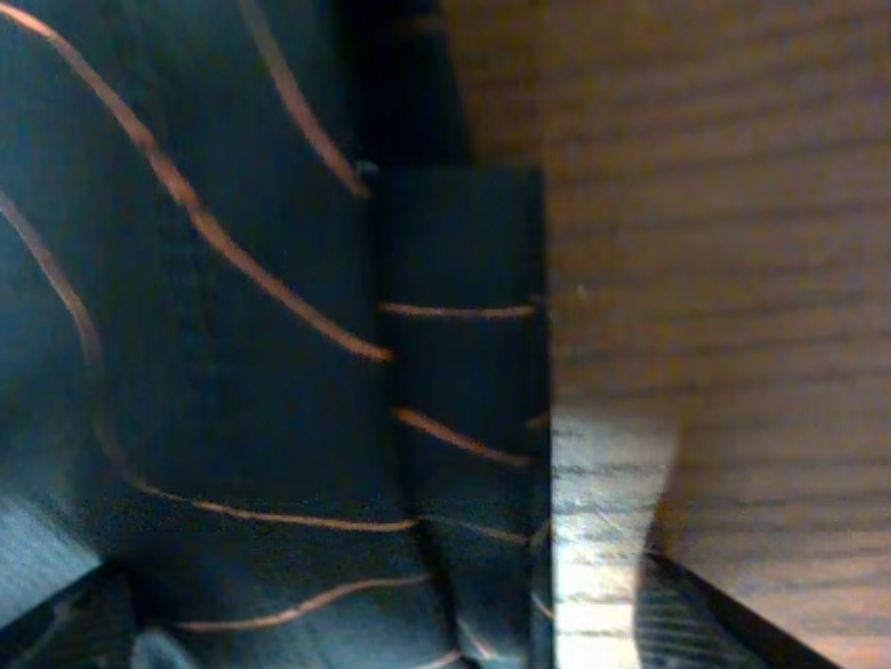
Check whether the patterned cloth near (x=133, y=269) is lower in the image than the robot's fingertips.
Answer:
no
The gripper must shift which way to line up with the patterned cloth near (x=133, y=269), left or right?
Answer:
left
